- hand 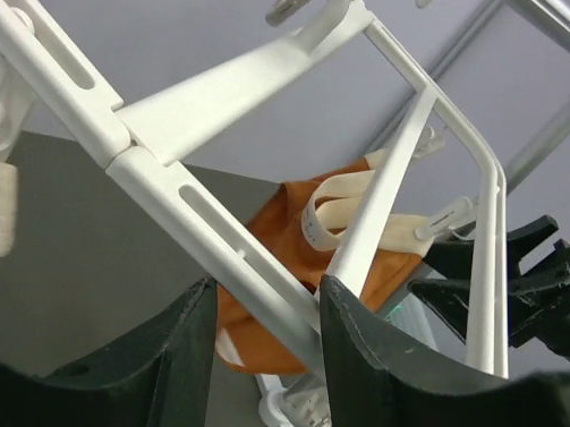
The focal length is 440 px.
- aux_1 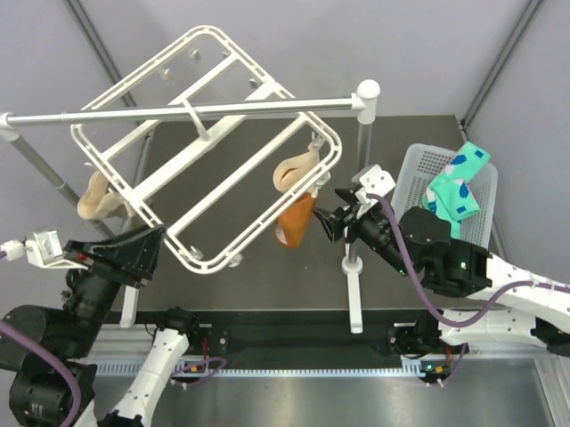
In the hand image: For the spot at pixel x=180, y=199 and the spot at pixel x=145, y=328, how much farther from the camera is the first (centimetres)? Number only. 4.8
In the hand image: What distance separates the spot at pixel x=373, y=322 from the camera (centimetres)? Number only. 10.0
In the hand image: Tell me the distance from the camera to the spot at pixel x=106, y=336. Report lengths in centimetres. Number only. 60.5
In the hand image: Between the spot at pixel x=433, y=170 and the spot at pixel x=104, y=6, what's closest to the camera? spot at pixel x=104, y=6
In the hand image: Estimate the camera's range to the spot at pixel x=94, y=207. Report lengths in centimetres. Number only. 76.3
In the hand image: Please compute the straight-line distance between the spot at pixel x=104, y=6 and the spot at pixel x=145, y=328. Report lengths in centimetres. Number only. 76.3
